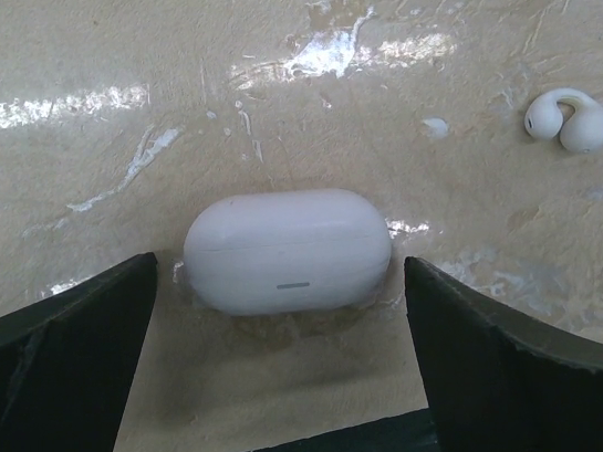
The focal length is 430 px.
**please estimate depth for the white earbud
Give it in millimeters. Just the number.**
149

**please estimate depth for the glossy white oval plastic case
Give it in millimeters. Just the number.**
133

**What would you say the width of the glossy white oval plastic case is? Give it in millimeters. Just the number.**
38

**How much length does the glossy white oval plastic case have? Give it in millimeters. Just the number.**
66

